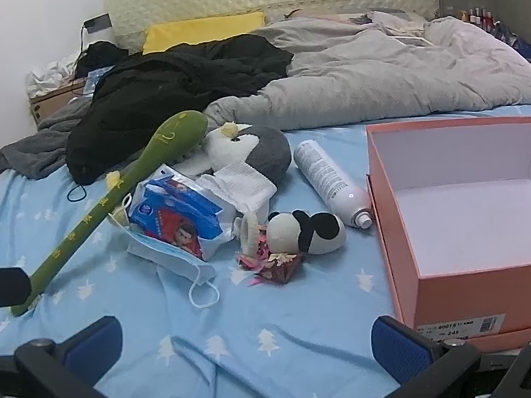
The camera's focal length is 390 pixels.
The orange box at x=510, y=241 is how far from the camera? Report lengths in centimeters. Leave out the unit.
44.7
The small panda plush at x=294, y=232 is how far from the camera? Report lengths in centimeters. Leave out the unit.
50.4
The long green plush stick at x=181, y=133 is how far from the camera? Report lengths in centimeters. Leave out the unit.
59.6
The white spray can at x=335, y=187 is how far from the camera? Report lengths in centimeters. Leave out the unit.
55.8
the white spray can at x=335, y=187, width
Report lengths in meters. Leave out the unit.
0.052
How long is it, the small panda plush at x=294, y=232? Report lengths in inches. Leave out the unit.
4.1
